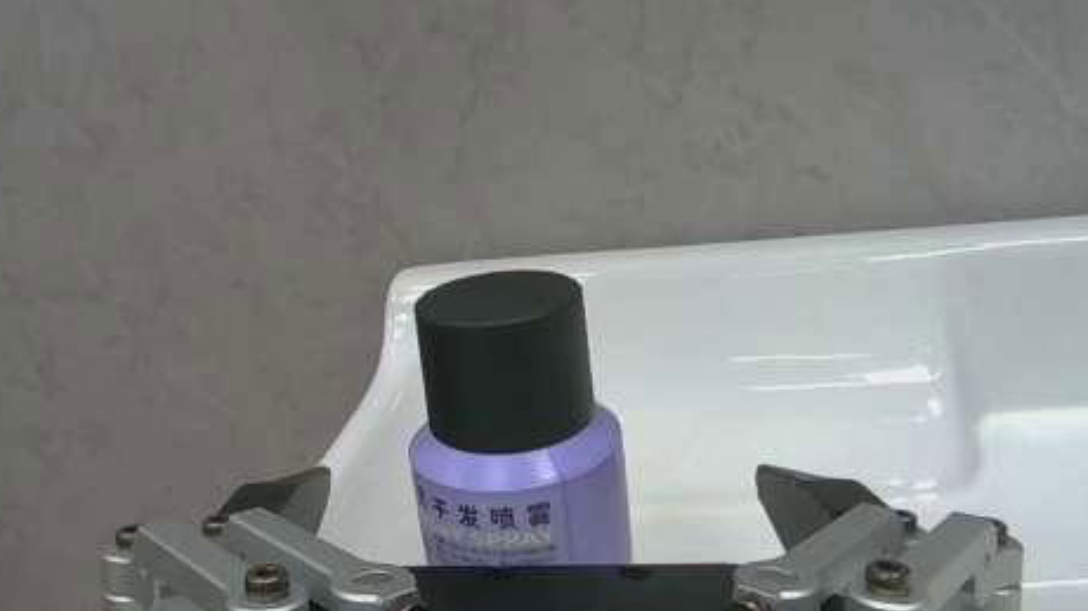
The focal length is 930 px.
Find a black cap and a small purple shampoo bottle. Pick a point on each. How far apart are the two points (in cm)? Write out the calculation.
Black cap: pixel (506, 371), depth ≈ 17.0 cm
Small purple shampoo bottle: pixel (518, 461), depth ≈ 17.3 cm
Offset in the image plane ≈ 1.7 cm
Depth offset = 17.3 − 17.0 = 0.3 cm
Total distance = √(offset in the image plane² + depth offset²) = √(1.7² + 0.3²) = 1.7 cm
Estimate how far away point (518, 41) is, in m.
0.36
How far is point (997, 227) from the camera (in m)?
0.34
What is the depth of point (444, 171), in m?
0.39
